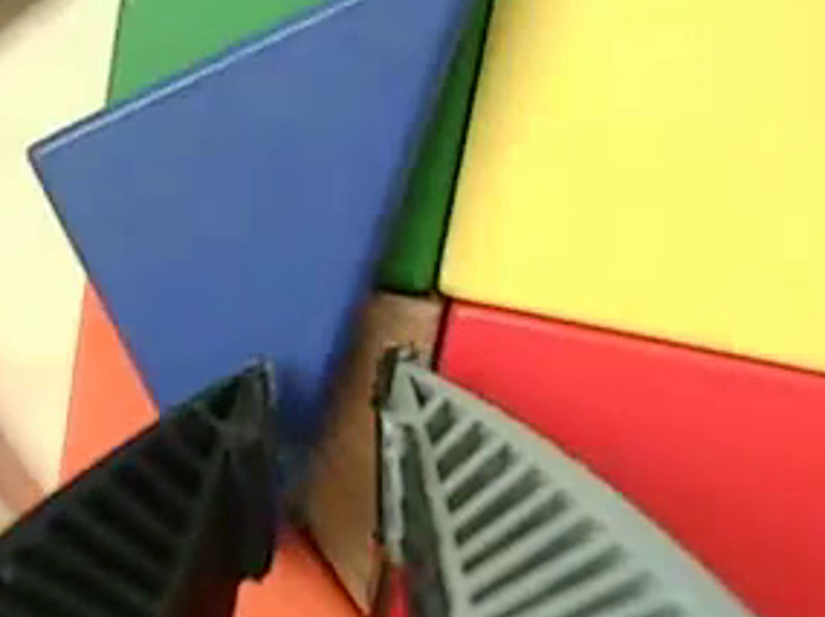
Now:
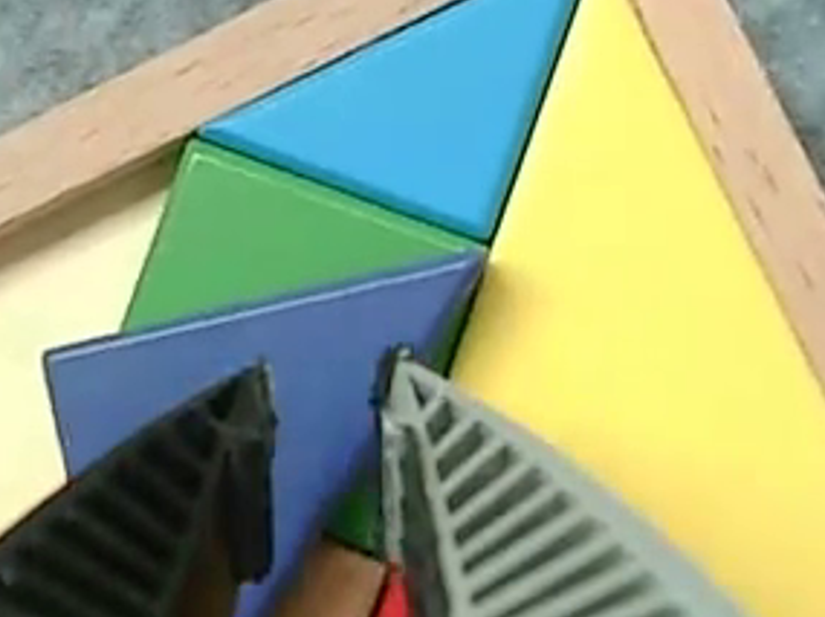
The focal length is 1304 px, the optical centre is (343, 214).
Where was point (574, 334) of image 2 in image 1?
[615, 18]
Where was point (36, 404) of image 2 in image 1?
[34, 200]
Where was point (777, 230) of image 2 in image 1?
out of view
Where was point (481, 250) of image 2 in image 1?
out of view
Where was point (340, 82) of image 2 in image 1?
out of view
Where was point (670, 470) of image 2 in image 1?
[741, 151]
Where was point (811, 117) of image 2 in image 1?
out of view
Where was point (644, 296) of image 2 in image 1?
out of view
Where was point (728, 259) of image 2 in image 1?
out of view
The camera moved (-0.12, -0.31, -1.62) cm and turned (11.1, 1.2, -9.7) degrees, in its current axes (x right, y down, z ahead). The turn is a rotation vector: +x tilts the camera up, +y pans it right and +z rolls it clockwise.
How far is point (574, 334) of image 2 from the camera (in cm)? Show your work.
Match in image 1: (615, 18)
Lens distortion: small
With the camera's turn undone = (615, 18) rotated by (-11.1, -1.2, 9.7) degrees = (592, 317)
Shift in x = 592 − 574 = 18 px
Pixels from centre = 592 − 343 = 249 px
Depth = (focal length × move right − pixels from centre × move ahead) ÷ shift = (1304 × (-0.12) − 249 × (-1.62)) ÷ 18 = (-156.48 − (-403.38)) ÷ 18 = 246.9 ÷ 18 = 13.7 cm
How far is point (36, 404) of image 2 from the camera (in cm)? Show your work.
Match in image 1: (34, 200)
Lens distortion: small
With the camera's turn undone = (34, 200) rotated by (-11.1, -1.2, 9.7) degrees = (-14, 399)
Shift in x = -14 − 36 = -50 px
Pixels from centre = -14 − 343 = -357 px
Depth = (focal length × move right − pixels from centre × move ahead) ÷ shift = (1304 × (-0.12) − (-357) × (-1.62)) ÷ (-50) = (-156.48 − 578.34) ÷ (-50) = -734.82 ÷ (-50) = 14.7 cm
